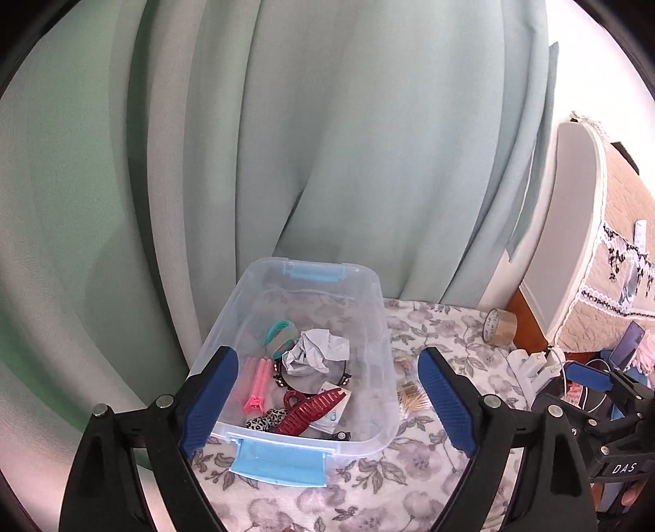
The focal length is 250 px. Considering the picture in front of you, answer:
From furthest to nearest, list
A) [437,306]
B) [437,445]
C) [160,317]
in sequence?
[437,306] → [160,317] → [437,445]

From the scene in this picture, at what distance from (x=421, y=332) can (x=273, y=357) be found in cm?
32.5

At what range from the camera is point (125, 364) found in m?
0.284

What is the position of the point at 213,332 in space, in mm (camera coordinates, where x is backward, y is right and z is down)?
(-274, -135, 61)

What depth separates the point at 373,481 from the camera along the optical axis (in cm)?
26.6

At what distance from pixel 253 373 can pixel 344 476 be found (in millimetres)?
234

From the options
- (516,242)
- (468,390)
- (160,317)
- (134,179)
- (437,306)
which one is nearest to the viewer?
(468,390)

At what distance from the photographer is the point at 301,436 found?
31.0 cm

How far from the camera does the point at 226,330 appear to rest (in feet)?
0.983

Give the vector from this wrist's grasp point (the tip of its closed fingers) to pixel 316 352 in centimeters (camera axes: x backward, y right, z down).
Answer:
(-24.4, -1.6, 7.4)

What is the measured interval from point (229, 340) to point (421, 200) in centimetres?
41.3

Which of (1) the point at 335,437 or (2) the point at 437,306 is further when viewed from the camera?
(2) the point at 437,306

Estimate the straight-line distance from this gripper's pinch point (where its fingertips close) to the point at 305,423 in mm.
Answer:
235

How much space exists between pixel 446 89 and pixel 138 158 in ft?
1.557

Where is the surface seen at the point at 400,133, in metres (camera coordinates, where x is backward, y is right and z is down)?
(-0.355, 0.122, -0.247)

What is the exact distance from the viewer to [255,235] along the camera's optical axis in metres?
0.451

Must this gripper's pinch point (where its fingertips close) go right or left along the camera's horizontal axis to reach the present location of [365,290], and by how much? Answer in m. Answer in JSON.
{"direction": "right", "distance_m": 0.063}

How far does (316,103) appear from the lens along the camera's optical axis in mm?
336

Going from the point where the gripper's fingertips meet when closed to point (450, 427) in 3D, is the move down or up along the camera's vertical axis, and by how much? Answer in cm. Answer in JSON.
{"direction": "down", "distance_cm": 1.7}

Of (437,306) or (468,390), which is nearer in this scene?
(468,390)

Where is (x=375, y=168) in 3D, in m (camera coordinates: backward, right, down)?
(-0.392, 0.083, -0.192)

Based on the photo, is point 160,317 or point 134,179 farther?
point 160,317

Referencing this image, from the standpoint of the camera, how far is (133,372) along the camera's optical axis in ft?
0.990

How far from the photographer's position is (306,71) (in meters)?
0.305

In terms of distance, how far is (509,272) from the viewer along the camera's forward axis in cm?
54.3

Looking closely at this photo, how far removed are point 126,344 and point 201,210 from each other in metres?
0.237

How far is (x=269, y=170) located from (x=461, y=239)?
1.293 ft
